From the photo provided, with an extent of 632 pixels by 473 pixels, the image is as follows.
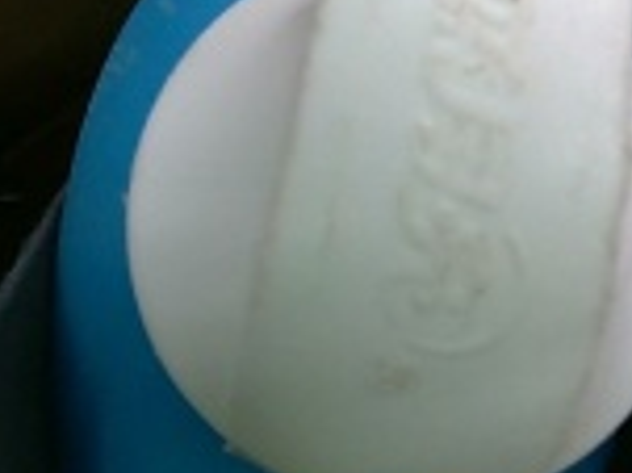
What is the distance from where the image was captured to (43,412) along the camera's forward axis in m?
0.09

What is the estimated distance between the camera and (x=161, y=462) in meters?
0.08

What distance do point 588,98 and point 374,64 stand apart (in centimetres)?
1.4

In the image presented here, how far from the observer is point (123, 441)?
0.274ft

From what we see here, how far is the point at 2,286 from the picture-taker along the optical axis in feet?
0.25

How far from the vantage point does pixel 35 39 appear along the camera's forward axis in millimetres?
173

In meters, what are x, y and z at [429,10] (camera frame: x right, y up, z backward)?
(0.007, 0.015, -0.059)

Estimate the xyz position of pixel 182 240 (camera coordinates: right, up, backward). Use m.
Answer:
(-0.010, 0.000, -0.069)

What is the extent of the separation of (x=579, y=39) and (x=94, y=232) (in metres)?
0.05

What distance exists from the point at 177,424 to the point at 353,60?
3.8cm

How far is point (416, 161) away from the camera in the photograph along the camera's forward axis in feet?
0.20

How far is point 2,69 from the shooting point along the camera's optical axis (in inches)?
6.83

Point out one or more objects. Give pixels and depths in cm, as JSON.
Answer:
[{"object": "white cap", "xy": [420, 194], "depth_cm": 6.1}]

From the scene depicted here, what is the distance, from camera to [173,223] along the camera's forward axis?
2.73 inches
